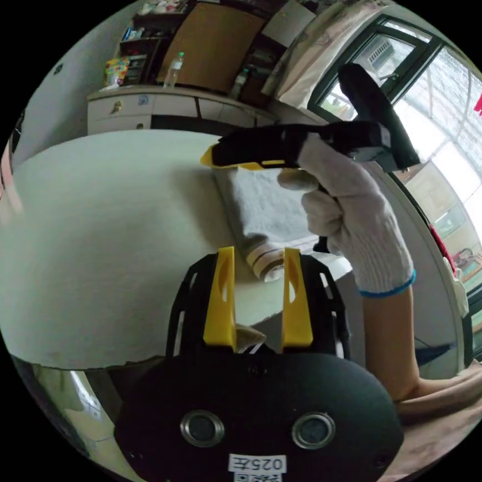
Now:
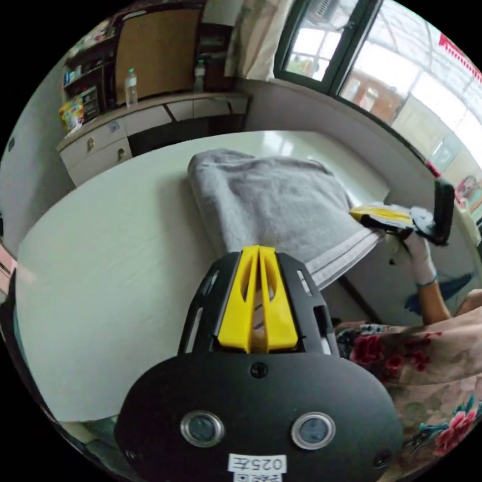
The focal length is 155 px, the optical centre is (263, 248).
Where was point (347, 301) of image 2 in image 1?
hidden
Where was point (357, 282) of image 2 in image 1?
hidden
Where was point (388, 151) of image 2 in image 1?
[393, 206]
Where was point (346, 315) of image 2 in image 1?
hidden
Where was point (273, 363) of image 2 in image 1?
on the gripper
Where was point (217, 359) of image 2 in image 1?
on the gripper
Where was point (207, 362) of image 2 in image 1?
on the gripper
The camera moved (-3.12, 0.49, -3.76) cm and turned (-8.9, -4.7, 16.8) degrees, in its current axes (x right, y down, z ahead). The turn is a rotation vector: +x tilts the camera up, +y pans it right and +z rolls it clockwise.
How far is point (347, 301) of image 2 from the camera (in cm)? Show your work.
Same point in image 1: hidden, so can't triangulate
Depth by eye ≈ 121.7 cm
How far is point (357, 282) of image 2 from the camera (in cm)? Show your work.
Same point in image 1: hidden, so can't triangulate
Depth by eye ≈ 113.4 cm
